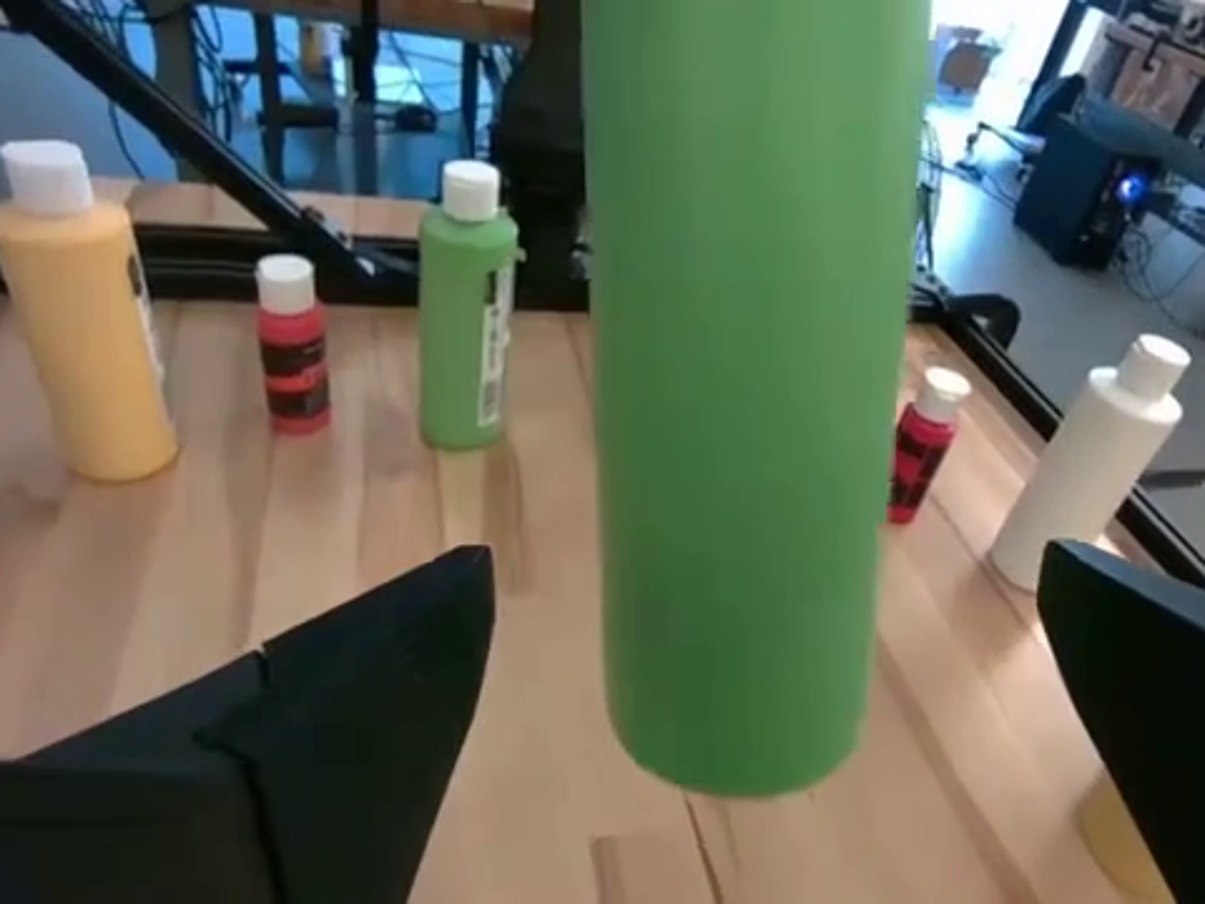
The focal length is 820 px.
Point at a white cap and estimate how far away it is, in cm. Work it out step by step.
Location: (48, 177)
Edges: (47, 141), (47, 214)
Size in pixels = 214 - 141 = 73 px
Real size ~ 3.0 cm
Depth = focal length * real size / size in pixels = 820 * 3.0 / 73 = 33.7 cm
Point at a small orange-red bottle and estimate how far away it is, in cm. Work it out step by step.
Location: (289, 302)
Edges: (287, 254), (299, 432)
Size in pixels = sqrt((299 - 287)**2 + (432 - 254)**2) = 178 px
Real size ~ 10.0 cm
Depth = focal length * real size / size in pixels = 820 * 10.0 / 178 = 46.1 cm
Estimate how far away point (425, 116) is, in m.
2.750
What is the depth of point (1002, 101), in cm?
455.2
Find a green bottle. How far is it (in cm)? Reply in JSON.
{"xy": [468, 227], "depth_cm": 41.3}
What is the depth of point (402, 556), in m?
0.413
